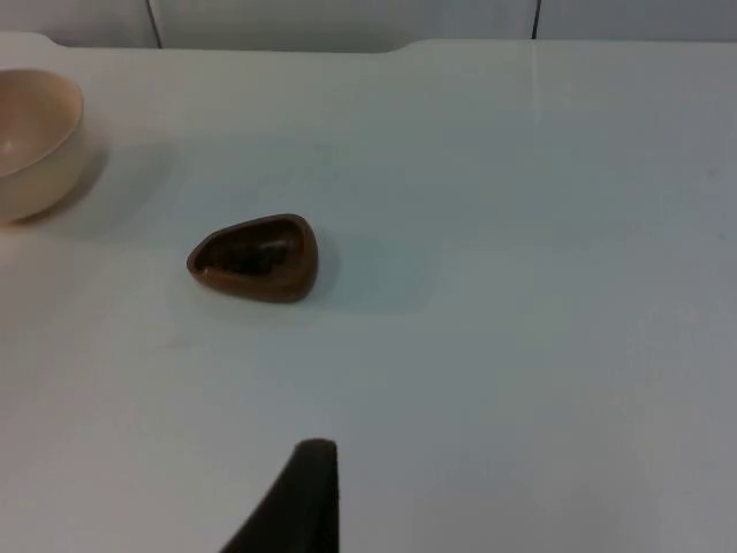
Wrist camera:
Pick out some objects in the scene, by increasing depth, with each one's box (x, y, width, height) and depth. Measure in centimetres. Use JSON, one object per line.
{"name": "beige bowl", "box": [0, 69, 86, 153], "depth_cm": 50.6}
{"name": "brown wooden bowl", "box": [187, 214, 131, 88], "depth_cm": 50.9}

